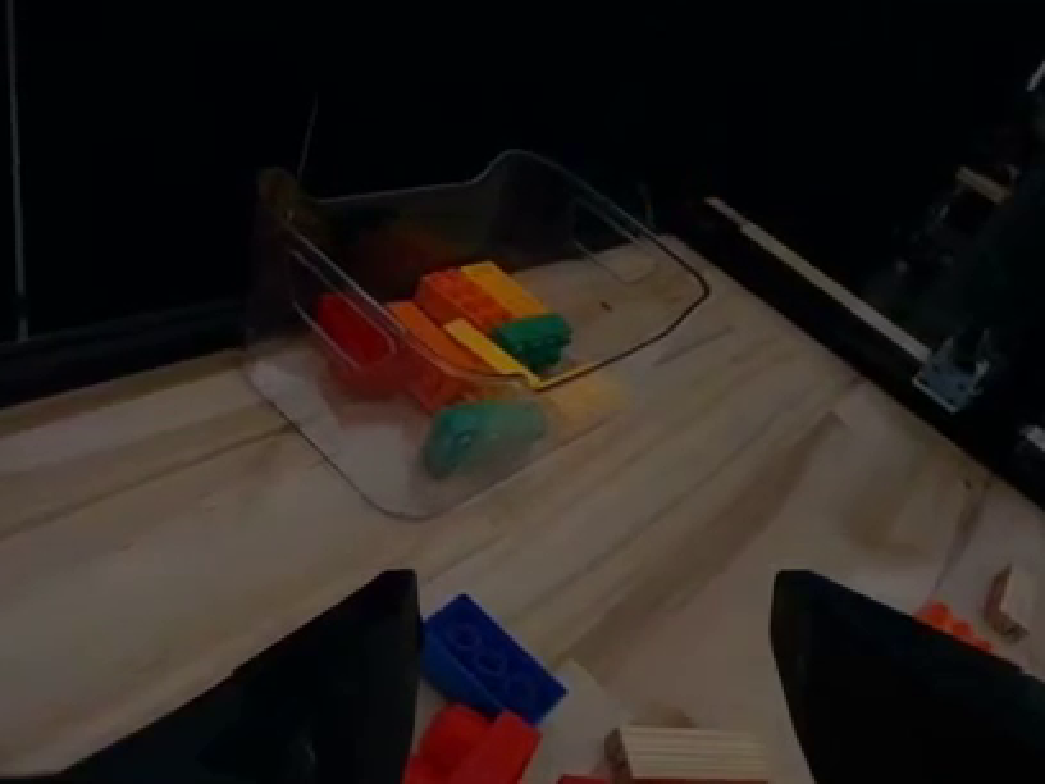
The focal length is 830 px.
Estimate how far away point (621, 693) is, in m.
0.404
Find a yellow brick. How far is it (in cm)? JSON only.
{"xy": [485, 272], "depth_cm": 59.9}
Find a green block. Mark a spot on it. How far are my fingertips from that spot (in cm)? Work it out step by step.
Where the fingertips would meet: pixel (605, 615), depth: about 11.0 cm
Green block: pixel (485, 431), depth: about 43.8 cm
Ahead = object depth - fingertip depth = 43.8 - 11.0 = 32.8 cm
Right of the fingertips: about -3.3 cm
Down from the fingertips: about -4.0 cm
Distance = sqrt(ahead^2 + right^2 + down^2) = sqrt(32.8^2 + (-3.3)^2 + (-4.0)^2) = 33.2 cm
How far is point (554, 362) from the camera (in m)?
0.584
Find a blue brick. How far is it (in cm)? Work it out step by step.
Location: (480, 667)
Opposite edges: (457, 700), (513, 640)
Size in pixels = sqrt((513 - 457)^2 + (700 - 640)^2) = 82 px
Real size: about 3.6 cm
Depth = focal length * real size / size in pixels = 830 * 3.6 / 82 = 36.4 cm
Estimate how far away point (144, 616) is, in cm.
33.2
